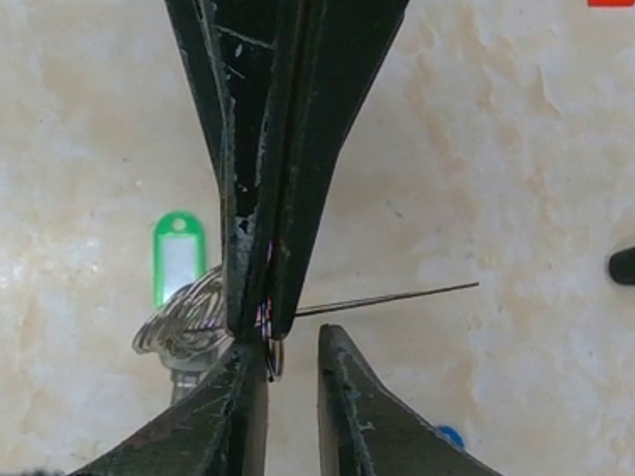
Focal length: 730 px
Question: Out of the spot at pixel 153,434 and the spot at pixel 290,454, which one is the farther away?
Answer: spot at pixel 290,454

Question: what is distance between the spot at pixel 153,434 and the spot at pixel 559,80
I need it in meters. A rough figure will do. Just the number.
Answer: 0.32

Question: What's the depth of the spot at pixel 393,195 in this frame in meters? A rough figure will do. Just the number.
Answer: 0.34

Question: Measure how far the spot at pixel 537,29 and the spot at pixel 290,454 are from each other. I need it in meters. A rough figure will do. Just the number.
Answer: 0.23

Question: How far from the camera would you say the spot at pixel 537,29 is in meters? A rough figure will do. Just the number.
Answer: 0.36

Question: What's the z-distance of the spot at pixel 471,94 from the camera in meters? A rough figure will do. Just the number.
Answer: 0.35

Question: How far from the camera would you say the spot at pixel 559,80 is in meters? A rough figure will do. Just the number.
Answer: 0.36

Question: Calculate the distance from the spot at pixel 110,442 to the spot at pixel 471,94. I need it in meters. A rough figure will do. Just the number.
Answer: 0.23

